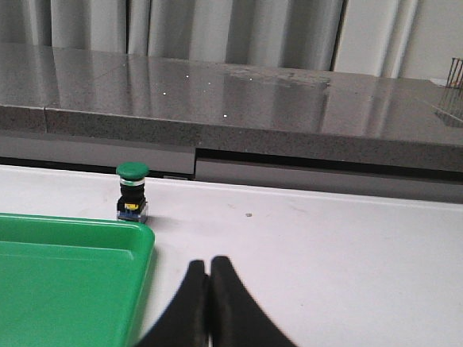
Along the image's vertical axis, the green button at (130, 170) is displaced from the green tray at (48, 286) in this direction: up.
The photo shows the green tray at (48, 286), relative to the green button at (130, 170), on the left.
